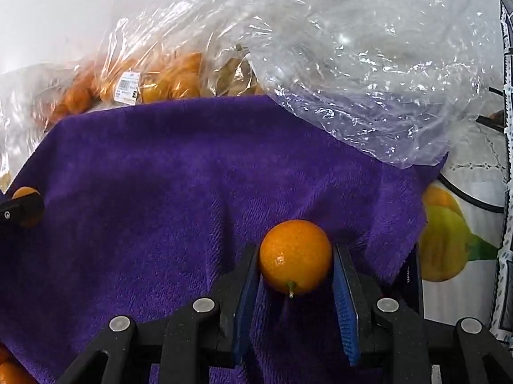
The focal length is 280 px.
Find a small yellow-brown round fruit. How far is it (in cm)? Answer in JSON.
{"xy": [296, 253], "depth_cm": 10.6}
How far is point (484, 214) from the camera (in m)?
0.15
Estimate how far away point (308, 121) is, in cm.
16.5
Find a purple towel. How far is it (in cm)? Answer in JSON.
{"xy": [157, 196], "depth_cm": 17.8}
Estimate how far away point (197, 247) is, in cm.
14.8
